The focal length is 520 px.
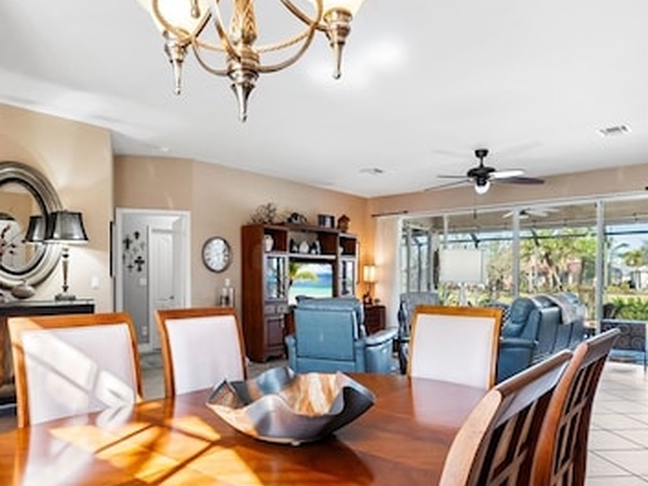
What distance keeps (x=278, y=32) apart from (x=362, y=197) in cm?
642

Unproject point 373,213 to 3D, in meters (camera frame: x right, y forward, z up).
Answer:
(0.88, 9.67, 0.50)

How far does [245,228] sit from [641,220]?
214 inches

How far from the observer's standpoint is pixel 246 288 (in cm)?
727

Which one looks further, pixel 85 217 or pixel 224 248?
pixel 224 248

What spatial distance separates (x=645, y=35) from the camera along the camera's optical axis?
3.50m

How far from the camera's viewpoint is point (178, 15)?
77.0 inches

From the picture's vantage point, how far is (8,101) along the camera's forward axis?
442 cm

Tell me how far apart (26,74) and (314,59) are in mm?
2129

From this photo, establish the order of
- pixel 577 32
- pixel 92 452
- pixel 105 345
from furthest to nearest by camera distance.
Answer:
pixel 577 32 > pixel 105 345 > pixel 92 452

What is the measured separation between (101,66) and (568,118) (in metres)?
4.12

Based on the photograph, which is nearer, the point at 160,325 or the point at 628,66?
the point at 160,325

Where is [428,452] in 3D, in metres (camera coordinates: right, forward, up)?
(0.26, 1.25, -0.52)

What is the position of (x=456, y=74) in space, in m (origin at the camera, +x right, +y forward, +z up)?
(0.96, 4.04, 1.23)

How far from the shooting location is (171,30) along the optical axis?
1891 millimetres

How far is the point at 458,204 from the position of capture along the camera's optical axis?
8.66 metres

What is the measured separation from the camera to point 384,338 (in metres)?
4.46

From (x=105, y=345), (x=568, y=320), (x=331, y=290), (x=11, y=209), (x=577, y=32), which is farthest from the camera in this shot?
(x=331, y=290)

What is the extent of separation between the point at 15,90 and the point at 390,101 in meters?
3.07

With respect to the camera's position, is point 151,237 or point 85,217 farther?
point 151,237

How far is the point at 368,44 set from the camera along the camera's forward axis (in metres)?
3.51

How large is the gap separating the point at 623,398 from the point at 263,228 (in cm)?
462

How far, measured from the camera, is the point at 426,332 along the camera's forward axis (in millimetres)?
2387
